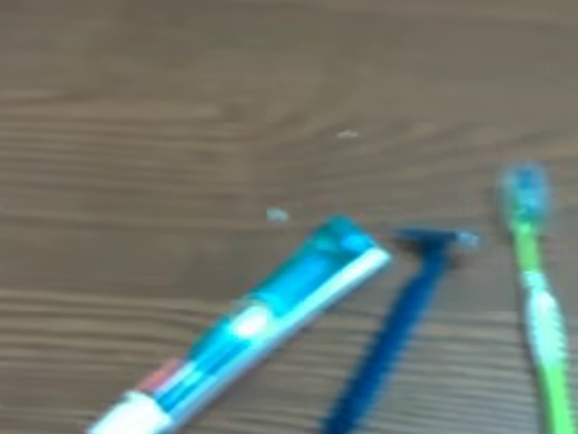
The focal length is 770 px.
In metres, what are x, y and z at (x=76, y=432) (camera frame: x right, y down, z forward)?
(-0.084, 0.088, 0.333)

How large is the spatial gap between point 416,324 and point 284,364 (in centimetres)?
6.2

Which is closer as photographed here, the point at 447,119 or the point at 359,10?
the point at 447,119

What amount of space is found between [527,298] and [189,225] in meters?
0.17

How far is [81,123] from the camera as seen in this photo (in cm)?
43.4

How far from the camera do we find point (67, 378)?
0.35 meters

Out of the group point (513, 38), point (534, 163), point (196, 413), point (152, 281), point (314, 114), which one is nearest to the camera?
point (196, 413)

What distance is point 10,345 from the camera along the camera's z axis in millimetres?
360

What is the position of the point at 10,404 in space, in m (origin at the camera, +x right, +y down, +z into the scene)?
(-0.111, 0.078, 0.343)

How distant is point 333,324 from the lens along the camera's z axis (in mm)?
352

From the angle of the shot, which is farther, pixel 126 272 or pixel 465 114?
pixel 465 114

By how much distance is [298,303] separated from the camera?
0.34 m

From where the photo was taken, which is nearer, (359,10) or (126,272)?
(126,272)

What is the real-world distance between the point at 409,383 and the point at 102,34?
0.28 meters

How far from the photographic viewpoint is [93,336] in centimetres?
35.9

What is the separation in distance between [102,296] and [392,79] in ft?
0.64

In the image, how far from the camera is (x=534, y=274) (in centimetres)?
35.2

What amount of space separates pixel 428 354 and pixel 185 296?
114mm

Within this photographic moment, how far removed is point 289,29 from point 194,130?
9.3 centimetres

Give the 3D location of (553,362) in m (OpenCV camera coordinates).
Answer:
(0.117, 0.065, 0.325)

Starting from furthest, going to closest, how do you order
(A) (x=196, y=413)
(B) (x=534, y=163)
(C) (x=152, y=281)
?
(B) (x=534, y=163), (C) (x=152, y=281), (A) (x=196, y=413)

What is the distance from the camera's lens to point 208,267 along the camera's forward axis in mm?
375

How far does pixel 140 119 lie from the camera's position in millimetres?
434
